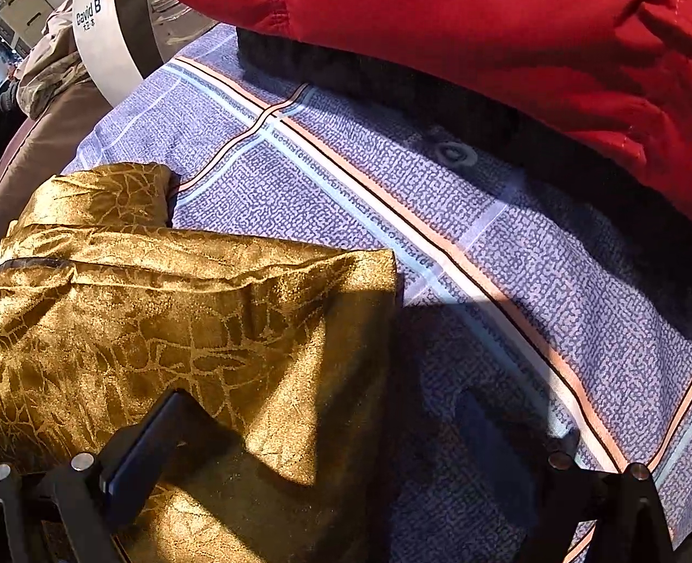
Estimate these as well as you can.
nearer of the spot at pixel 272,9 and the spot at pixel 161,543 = The spot at pixel 161,543
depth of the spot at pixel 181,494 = 10.1 cm
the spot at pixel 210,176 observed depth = 20.8 cm
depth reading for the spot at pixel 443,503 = 11.3 cm
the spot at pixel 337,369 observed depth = 10.9 cm
